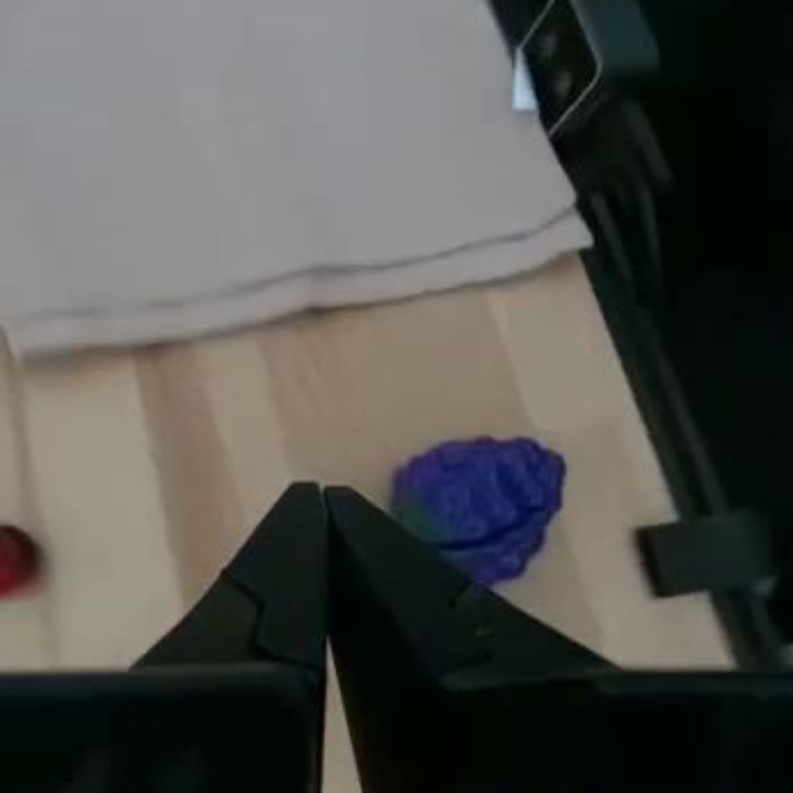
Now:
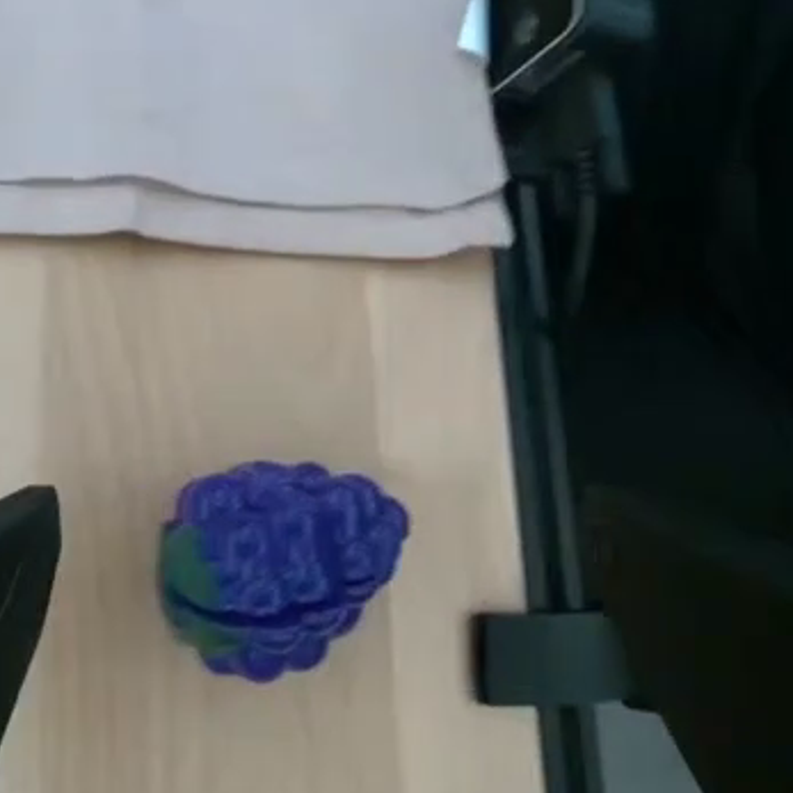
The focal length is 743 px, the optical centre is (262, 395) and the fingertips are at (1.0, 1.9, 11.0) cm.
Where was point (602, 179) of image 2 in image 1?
[650, 175]
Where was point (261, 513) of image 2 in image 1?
[458, 472]
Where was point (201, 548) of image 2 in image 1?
[423, 504]
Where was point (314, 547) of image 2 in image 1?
[500, 489]
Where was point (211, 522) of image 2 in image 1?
[424, 486]
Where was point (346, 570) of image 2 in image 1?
[527, 501]
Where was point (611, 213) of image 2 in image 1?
[663, 201]
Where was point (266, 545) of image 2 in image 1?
[468, 492]
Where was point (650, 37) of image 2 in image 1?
[658, 68]
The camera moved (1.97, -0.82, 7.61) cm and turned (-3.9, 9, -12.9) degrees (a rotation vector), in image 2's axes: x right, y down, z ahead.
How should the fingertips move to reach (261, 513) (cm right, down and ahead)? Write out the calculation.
Same point in image 1: (458, 472)
Lens distortion: small
With the camera's turn undone = (458, 472) rotated by (3.9, -9, 12.9) degrees = (322, 448)
Parallax in y = 448 - 513 = -65 px
Pixels from centre = 448 - 395 = 53 px
Depth = (focal length * move down - pixels from centre * move ahead) / parallax = (743 * (-0.82) - 53 * 7.61) / (-65) = (-609.26 - 403.33) / (-65) = -1012.59 / (-65) = 15.6 cm
Right of the camera = (x - centre x) * depth / focal length = (261 - 262) * 15.6 / 743 = 0.0 cm
Down from the camera = (y - centre y) * depth / focal length = (513 - 395) * 15.6 / 743 = 2.5 cm
Offset = (right, down, depth) - fingertips = (0.0, 2.5, 15.6) - (1.0, 1.9, 11.0) = (-1.0, 0.6, 4.6) cm
Would closing now pinch that exact spot? no
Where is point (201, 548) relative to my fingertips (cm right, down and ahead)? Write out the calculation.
Same point in image 1: (423, 504)
Lens distortion: small
With the camera's turn undone = (423, 504) rotated by (3.9, -9, 12.9) degrees = (282, 471)
Parallax in x = 282 - 201 = 81 px
Pixels from centre = 282 - 262 = 20 px
Depth = (focal length * move right - pixels from centre * move ahead) / parallax = (743 * 1.97 - 20 * 7.61) / 81 = (1463.71 - 152.2) / 81 = 1311.51 / 81 = 16.2 cm
Right of the camera = (x - centre x) * depth / focal length = (201 - 262) * 16.2 / 743 = -1.3 cm
Down from the camera = (y - centre y) * depth / focal length = (548 - 395) * 16.2 / 743 = 3.3 cm
Offset = (right, down, depth) - fingertips = (-1.3, 3.3, 16.2) - (1.0, 1.9, 11.0) = (-2.3, 1.4, 5.2) cm
Would closing now pinch that exact spot? no
